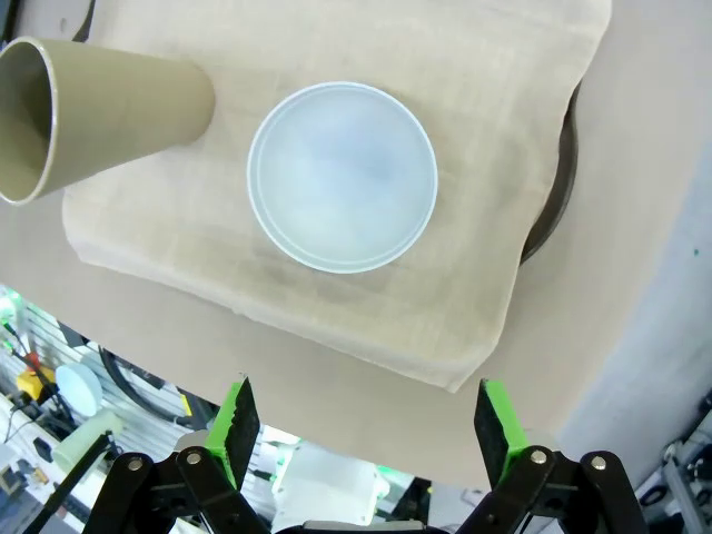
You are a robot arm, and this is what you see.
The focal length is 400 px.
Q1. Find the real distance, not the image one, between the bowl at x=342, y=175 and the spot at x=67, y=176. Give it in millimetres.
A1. 174

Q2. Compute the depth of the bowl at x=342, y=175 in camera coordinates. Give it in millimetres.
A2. 270

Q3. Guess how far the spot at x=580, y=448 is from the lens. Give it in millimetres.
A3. 1365

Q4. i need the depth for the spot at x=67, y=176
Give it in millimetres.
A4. 160

